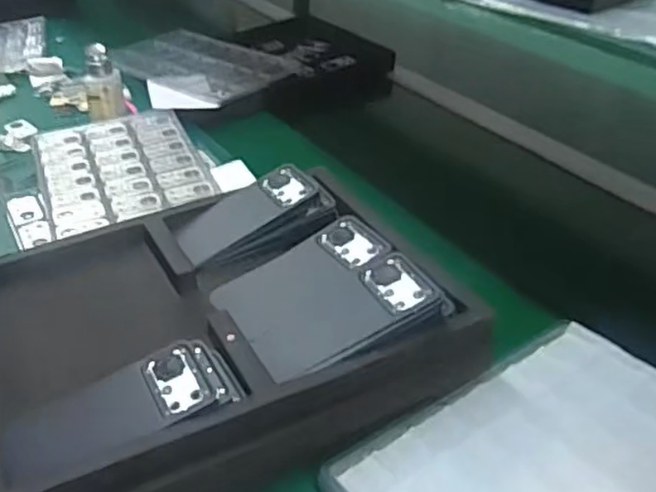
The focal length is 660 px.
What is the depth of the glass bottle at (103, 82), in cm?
109.4
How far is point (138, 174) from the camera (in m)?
0.950
